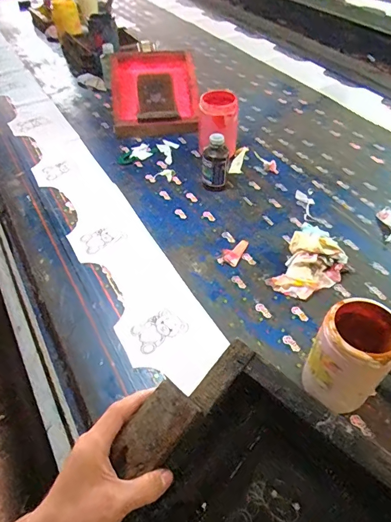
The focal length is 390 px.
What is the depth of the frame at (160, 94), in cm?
111.0
